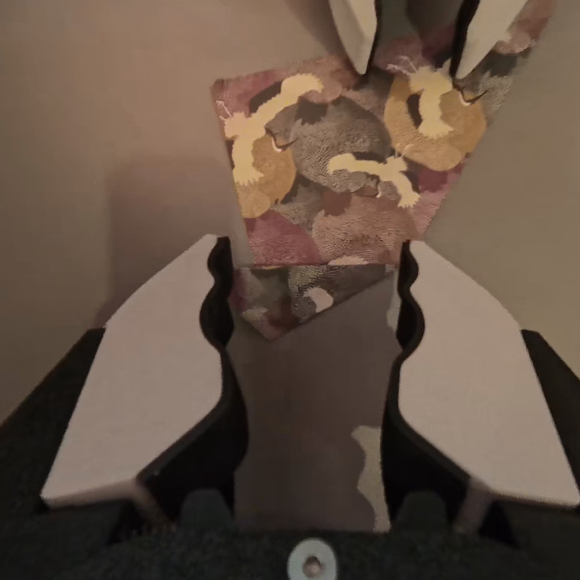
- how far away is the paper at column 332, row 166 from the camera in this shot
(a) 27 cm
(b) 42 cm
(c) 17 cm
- (c)
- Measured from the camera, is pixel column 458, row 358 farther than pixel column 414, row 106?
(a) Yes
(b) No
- (b)
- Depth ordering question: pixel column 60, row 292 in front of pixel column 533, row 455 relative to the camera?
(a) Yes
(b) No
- (b)
